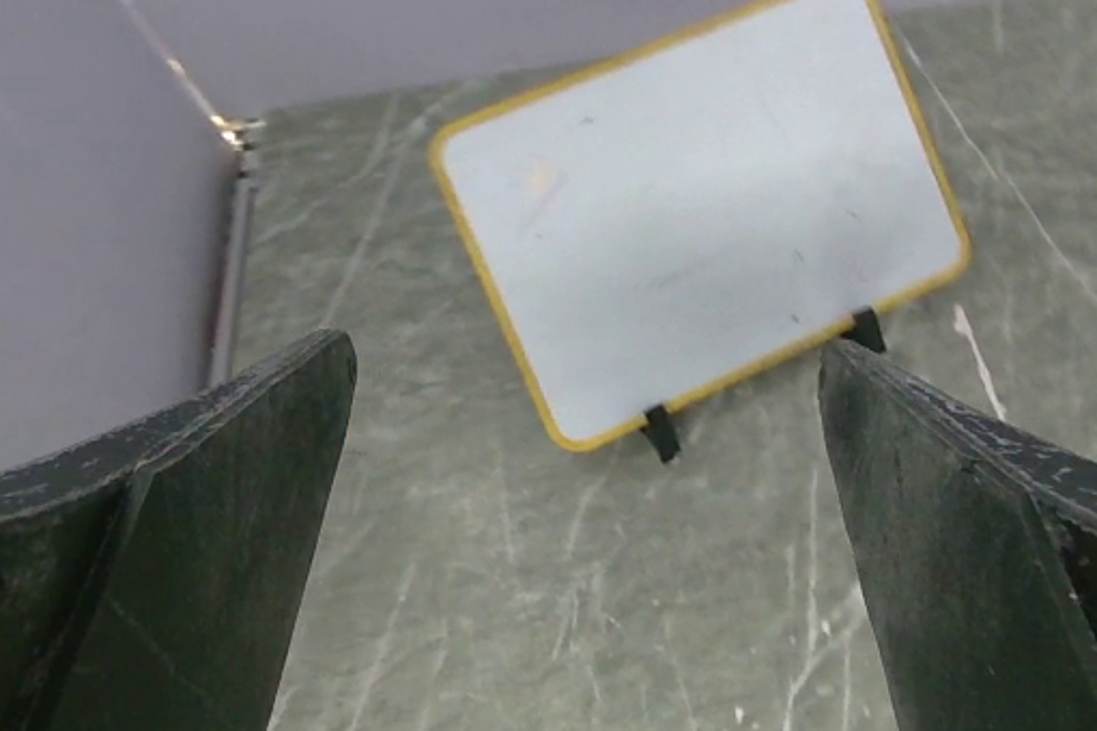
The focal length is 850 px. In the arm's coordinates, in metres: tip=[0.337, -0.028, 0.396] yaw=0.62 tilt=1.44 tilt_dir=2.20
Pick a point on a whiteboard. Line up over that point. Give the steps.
Whiteboard: pixel (682, 213)
Where the gripper would land: (663, 649)
Error right in the image ≈ 0.023 m
Error up in the image ≈ 0.233 m
Image right, in the arm's axes = (cos(yaw), sin(yaw)) = (cos(0.62), sin(0.62)) = (0.814, 0.581)
Image up, in the arm's axes = (-sin(yaw), cos(yaw)) = (-0.581, 0.814)
Move = error right × image right + error up × image up = 0.023 × (0.814, 0.581) + 0.233 × (-0.581, 0.814) = (-0.117, 0.203) m
Goal = tip + move = (0.337, -0.028) + (-0.117, 0.203) = (0.220, 0.175) m
Distance to move = √((-0.117)² + 0.203²) = 0.234 m
Lined up to begin with (within 0.02 m)? 0.234 ≥ 0.02, so no
